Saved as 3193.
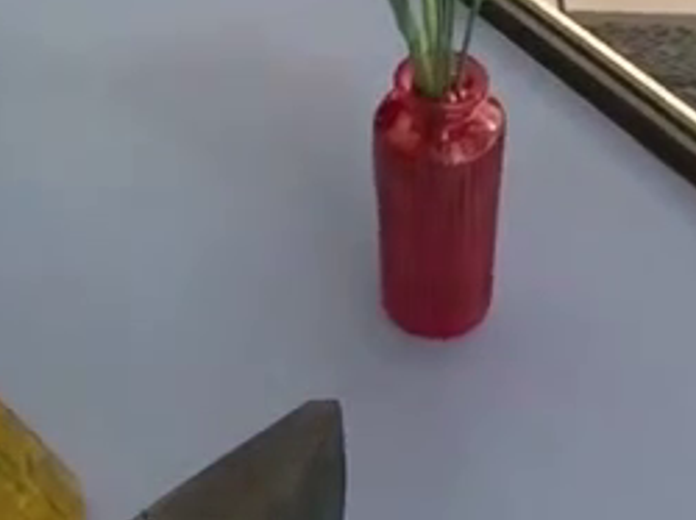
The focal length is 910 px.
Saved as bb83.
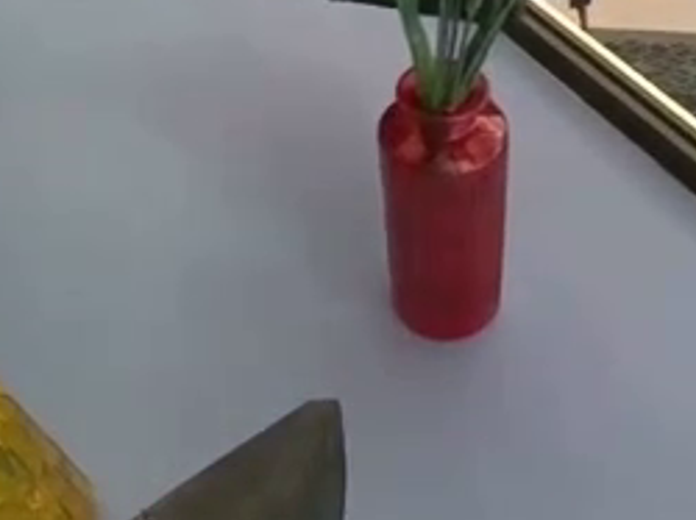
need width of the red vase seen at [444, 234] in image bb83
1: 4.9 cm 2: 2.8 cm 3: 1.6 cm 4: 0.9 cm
1
